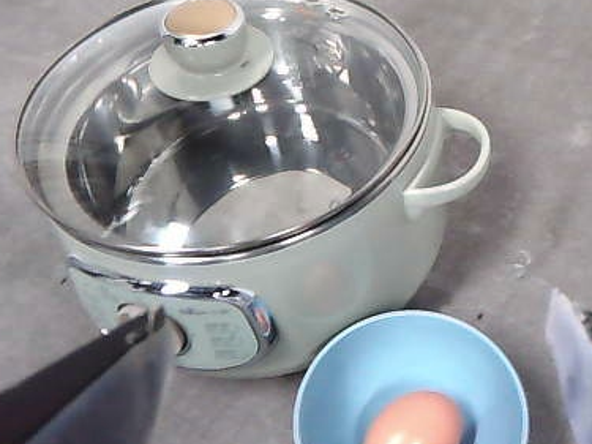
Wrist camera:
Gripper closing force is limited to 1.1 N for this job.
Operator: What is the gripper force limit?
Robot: 1.1 N
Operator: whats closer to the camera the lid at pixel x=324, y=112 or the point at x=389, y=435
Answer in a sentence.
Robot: The point at x=389, y=435 is closer to the camera.
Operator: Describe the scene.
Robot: A pale green electric pot with a clear lid sits on a grey surface. In front of it is a blue bowl holding an egg. Parts of a gripper show at the lower left and right edges.
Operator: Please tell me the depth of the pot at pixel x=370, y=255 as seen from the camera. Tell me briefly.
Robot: Maybe 382 mm.
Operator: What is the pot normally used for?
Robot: It is normally used for cooking food.
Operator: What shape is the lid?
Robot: The lid is round.
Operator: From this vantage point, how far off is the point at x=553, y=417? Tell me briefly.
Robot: Roughly 406 mm from the viewpoint.
